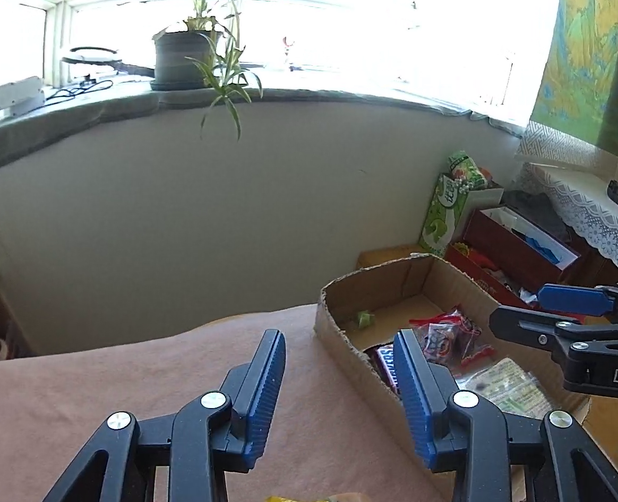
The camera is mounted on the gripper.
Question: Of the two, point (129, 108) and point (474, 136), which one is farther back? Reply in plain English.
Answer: Probably point (474, 136).

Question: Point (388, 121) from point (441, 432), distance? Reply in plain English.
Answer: I get 0.752 metres.

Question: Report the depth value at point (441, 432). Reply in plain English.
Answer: 0.066 metres, roughly.

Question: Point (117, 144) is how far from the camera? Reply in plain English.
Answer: Estimated at 0.506 metres.

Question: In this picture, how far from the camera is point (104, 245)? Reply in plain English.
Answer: Its depth is about 0.594 metres.

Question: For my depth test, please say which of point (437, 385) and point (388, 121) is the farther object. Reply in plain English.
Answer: Farther: point (388, 121)

